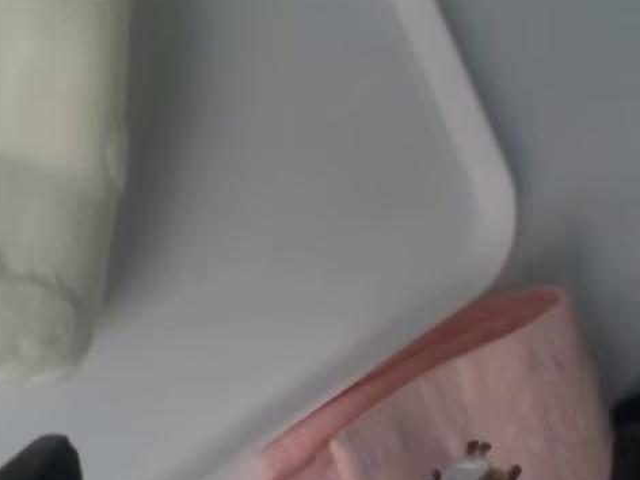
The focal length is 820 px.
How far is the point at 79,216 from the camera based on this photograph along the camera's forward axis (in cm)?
17.3

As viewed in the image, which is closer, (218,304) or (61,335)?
(61,335)

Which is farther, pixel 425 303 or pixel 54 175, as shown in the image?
pixel 425 303

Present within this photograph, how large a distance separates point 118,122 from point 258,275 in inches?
3.41

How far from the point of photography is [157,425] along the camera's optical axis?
0.242m

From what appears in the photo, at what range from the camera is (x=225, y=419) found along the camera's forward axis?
252 mm

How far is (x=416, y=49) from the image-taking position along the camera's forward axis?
27.5 centimetres

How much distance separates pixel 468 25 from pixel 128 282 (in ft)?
0.470

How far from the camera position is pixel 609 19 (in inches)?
12.20

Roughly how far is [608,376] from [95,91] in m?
0.229

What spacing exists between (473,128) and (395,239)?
0.049 meters

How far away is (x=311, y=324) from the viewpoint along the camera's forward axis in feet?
0.856

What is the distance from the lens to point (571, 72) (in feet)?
0.995

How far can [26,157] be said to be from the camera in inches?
6.61

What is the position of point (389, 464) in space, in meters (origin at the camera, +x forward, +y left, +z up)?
(0.268, -0.023, -0.074)

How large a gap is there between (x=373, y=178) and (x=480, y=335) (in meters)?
0.066

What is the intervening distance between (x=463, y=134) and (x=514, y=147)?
0.022 meters

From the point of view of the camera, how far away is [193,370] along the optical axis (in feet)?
0.804

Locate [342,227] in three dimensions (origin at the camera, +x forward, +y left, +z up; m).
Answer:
(0.265, -0.007, 0.004)

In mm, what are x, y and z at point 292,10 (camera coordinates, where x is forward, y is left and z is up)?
(253, 8, 70)
